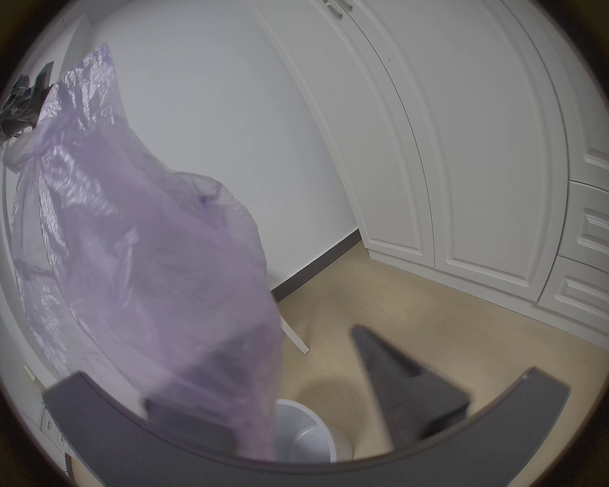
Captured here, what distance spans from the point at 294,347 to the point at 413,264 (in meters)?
0.627

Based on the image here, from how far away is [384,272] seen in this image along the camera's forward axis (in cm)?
77.5

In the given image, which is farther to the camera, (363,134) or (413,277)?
(413,277)

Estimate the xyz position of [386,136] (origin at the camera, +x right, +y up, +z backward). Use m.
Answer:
(0.258, 0.338, -0.420)

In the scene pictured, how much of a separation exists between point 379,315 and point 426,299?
0.659 feet

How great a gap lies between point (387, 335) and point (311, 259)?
1.985 ft

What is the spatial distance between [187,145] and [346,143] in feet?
2.327

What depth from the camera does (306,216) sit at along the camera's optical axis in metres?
0.925

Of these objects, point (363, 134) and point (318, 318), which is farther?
point (318, 318)

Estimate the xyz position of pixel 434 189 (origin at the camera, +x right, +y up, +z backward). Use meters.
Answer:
(0.385, 0.164, -0.391)

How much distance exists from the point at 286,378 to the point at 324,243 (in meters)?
0.741

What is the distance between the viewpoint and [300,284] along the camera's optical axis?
0.985 metres

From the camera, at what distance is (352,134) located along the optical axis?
525 millimetres

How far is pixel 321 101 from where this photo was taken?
0.522 meters

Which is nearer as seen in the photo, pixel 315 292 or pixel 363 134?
pixel 363 134

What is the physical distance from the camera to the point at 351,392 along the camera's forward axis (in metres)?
0.383

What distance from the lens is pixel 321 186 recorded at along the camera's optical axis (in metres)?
0.931

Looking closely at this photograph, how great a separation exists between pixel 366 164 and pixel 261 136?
0.542 m

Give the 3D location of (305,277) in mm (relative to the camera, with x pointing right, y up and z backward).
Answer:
(8, -198, -992)

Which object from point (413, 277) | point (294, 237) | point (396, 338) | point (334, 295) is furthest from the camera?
point (294, 237)

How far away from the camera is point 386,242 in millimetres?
720

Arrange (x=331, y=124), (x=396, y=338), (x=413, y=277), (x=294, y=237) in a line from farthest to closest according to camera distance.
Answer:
(x=294, y=237)
(x=413, y=277)
(x=331, y=124)
(x=396, y=338)

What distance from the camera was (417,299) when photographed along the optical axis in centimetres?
55.4
